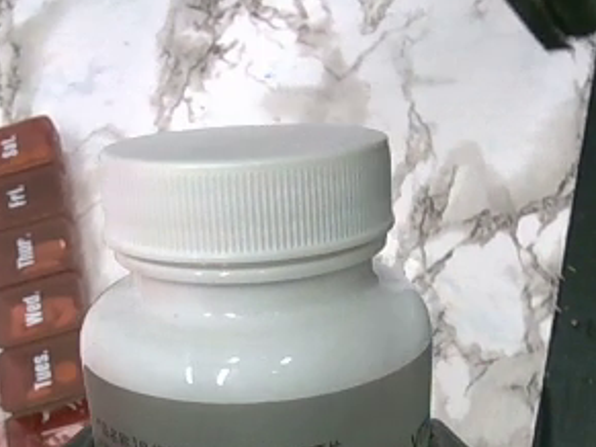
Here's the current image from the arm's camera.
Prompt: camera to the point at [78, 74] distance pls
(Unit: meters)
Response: It's about 0.431 meters away.

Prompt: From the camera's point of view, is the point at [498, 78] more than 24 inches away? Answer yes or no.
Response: no

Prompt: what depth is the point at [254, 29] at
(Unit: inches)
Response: Its depth is about 17.1 inches.

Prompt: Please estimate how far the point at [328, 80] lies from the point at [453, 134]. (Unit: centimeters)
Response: ~6.9 centimeters

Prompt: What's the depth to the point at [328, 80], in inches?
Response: Approximately 16.3 inches.

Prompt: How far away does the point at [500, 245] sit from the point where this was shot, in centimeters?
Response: It's about 35.6 centimeters away.

